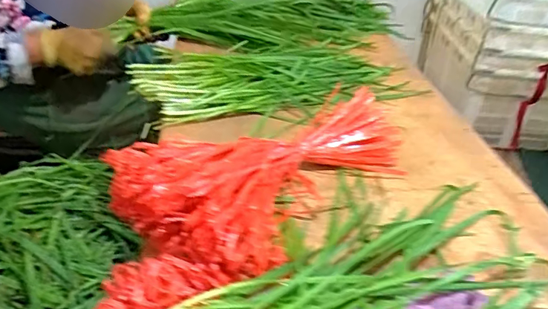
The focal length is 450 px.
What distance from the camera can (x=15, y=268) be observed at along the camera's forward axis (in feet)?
2.167

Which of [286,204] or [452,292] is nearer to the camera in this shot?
[452,292]

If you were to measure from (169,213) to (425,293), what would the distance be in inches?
8.84

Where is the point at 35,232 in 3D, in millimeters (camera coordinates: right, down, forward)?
(-382, 125, 716)

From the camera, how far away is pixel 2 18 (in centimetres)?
78.8

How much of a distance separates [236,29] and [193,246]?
1.852ft

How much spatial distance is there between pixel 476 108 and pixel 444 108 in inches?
45.19

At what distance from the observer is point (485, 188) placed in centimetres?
56.0

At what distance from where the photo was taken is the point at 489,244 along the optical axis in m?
0.481

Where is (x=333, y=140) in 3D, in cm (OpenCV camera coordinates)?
(7.3, -1.7, 54.9)

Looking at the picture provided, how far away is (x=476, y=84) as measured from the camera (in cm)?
168.6

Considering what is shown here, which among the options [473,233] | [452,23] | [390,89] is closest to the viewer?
[473,233]

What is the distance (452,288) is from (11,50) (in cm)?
78.1

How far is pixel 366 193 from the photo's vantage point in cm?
53.2

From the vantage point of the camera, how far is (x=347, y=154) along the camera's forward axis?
549mm

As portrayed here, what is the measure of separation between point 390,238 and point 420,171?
16.6cm

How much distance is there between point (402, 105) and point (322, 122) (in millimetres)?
205

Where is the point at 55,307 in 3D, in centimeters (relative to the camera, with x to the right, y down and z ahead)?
(-32.6, 22.8, 66.7)

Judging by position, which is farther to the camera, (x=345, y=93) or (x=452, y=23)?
(x=452, y=23)

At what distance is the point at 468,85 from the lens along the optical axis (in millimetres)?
1713

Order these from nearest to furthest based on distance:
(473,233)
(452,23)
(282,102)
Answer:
(473,233) → (282,102) → (452,23)

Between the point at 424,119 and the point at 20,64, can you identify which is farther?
the point at 20,64

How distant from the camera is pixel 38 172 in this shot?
33.23 inches
